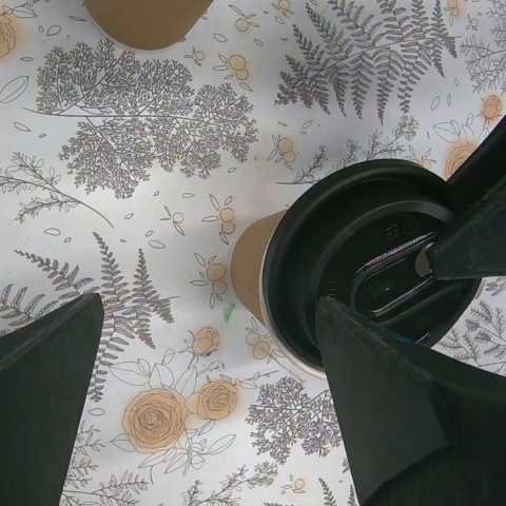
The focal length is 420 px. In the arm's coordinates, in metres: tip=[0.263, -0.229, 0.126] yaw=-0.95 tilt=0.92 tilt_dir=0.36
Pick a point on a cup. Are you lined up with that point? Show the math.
Cup: at (150, 25)
Going straight down, the gripper lands at: (153, 286)
Gap right in the picture ~ -0.012 m
Gap up in the picture ~ 0.129 m
Picture right, in the arm's axes = (cos(yaw), sin(yaw)) = (cos(-0.95), sin(-0.95)) = (0.582, -0.813)
Picture up, in the arm's axes = (-sin(yaw), cos(yaw)) = (0.813, 0.582)
Move = gap right * picture right + gap up * picture up = -0.012 * (0.582, -0.813) + 0.129 * (0.813, 0.582) = (0.098, 0.085) m
Goal = tip + move = (0.263, -0.229) + (0.098, 0.085) = (0.361, -0.144) m
Distance to move = sqrt(0.098**2 + 0.085**2) = 0.130 m
Lined up (within 0.02 m)? 0.130 >= 0.02, so no
